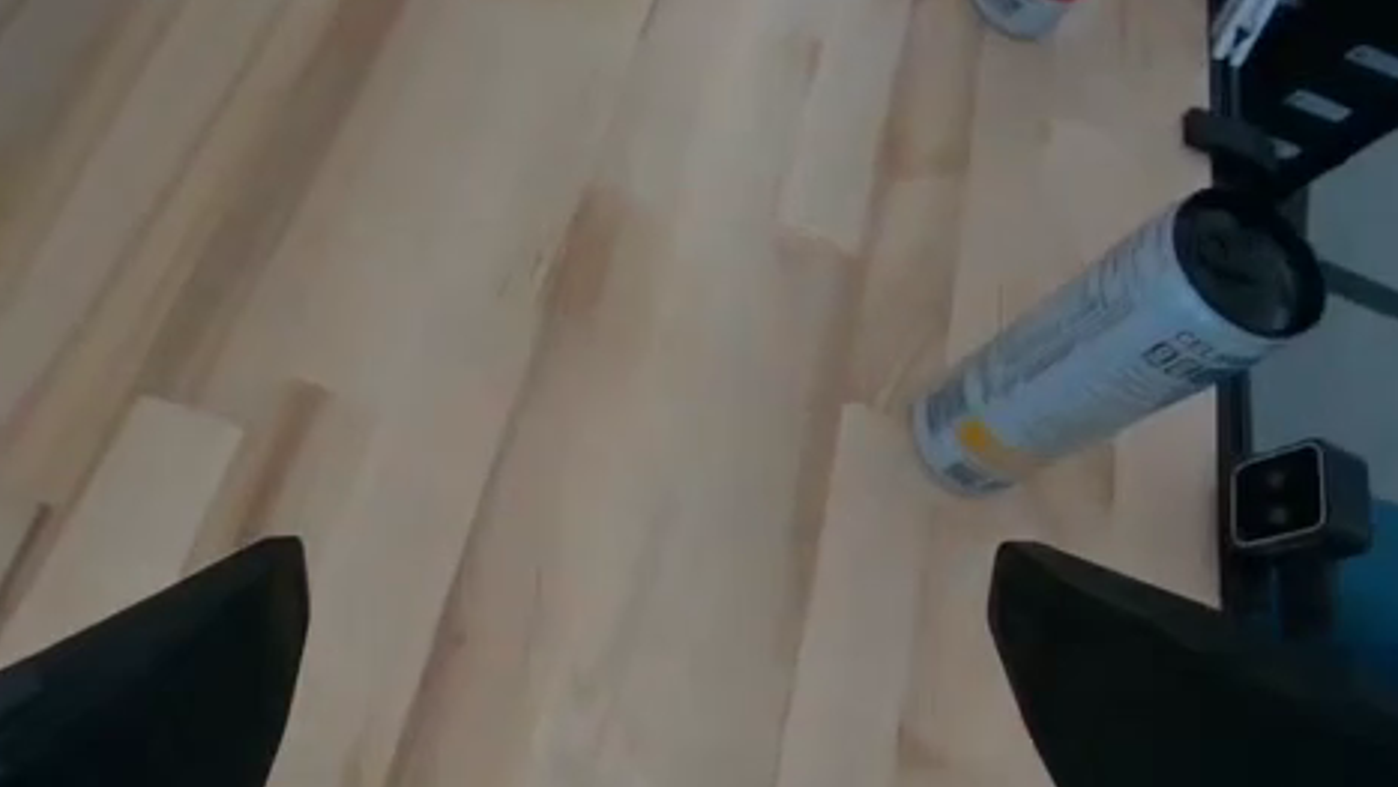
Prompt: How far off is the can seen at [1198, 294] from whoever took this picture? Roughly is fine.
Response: About 0.29 metres from the camera.

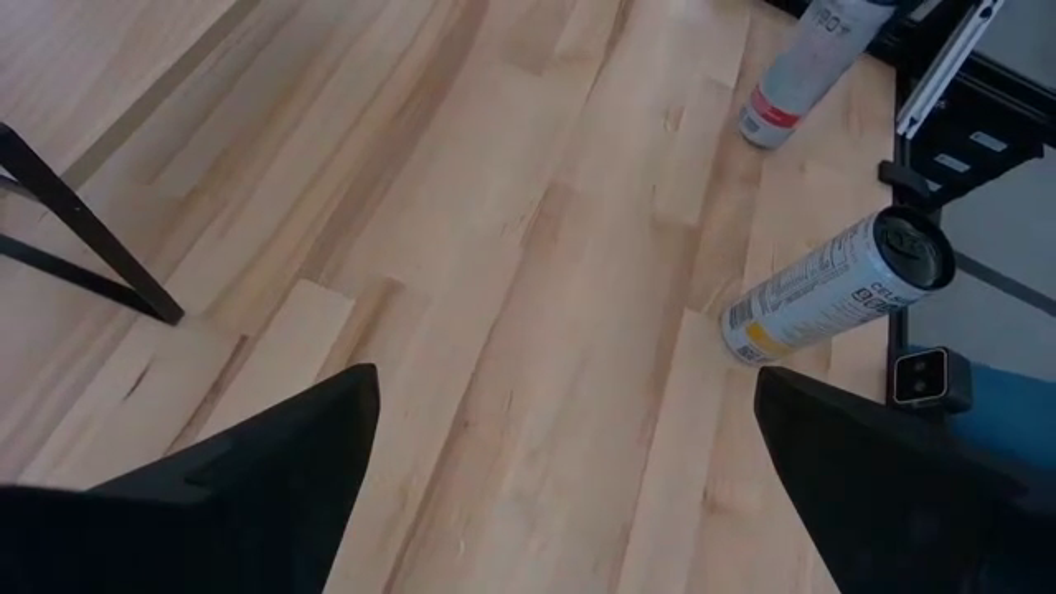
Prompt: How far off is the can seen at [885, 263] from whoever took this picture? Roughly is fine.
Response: About 0.29 metres from the camera.

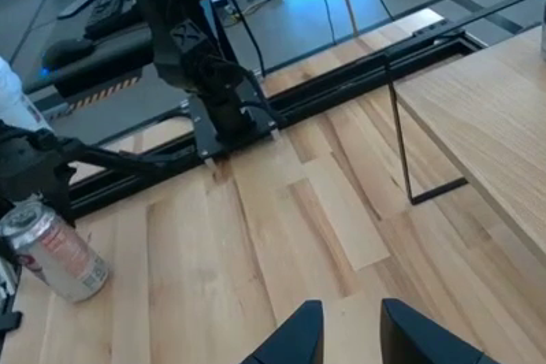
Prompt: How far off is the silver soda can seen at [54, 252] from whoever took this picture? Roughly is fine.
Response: About 0.50 metres from the camera.

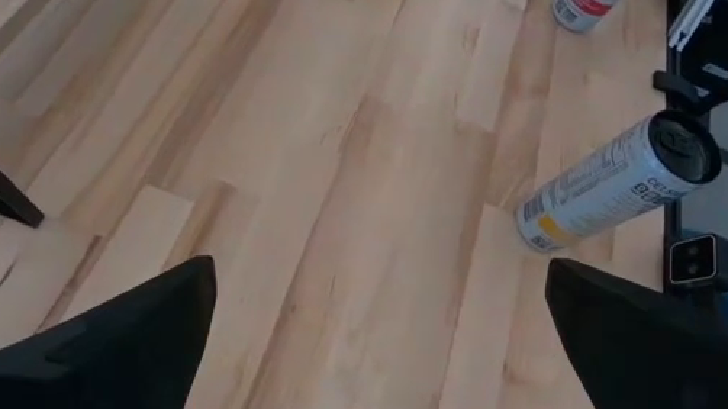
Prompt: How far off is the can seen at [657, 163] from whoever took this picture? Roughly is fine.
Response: About 0.29 metres from the camera.

